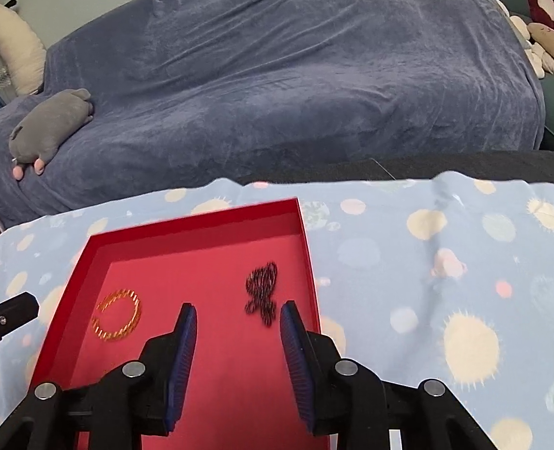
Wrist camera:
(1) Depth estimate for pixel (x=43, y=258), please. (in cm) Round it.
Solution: 37cm
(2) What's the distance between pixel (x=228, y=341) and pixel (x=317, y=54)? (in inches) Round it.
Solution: 40in
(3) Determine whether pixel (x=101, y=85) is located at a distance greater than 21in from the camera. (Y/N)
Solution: Y
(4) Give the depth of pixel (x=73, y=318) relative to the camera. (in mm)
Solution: 244mm
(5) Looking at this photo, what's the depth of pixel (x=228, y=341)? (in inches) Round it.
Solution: 9in
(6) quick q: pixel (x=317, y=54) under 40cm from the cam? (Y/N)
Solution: N
